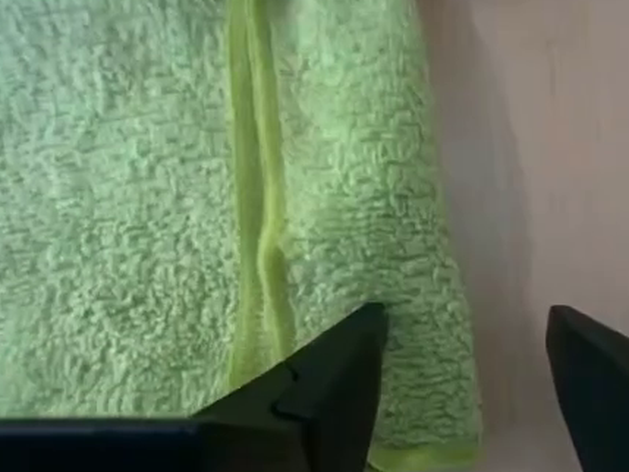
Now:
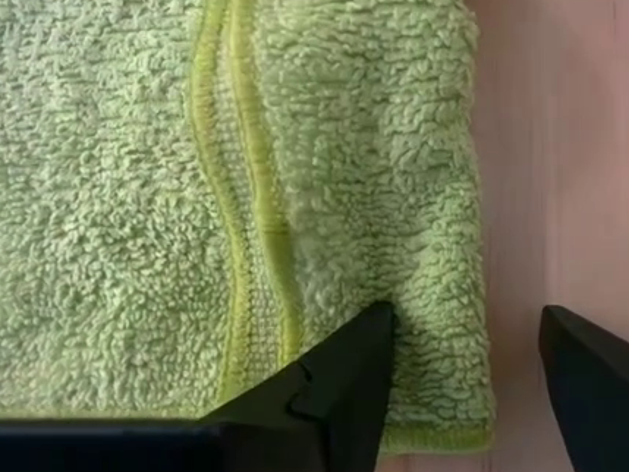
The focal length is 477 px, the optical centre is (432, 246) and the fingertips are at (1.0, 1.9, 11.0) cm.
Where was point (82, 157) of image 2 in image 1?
[83, 238]
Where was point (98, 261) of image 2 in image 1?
[103, 331]
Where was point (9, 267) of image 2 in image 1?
[21, 345]
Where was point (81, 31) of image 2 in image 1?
[73, 124]
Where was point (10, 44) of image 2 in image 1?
[10, 143]
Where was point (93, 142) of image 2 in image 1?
[91, 223]
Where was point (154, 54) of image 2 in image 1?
[142, 139]
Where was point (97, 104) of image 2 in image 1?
[92, 188]
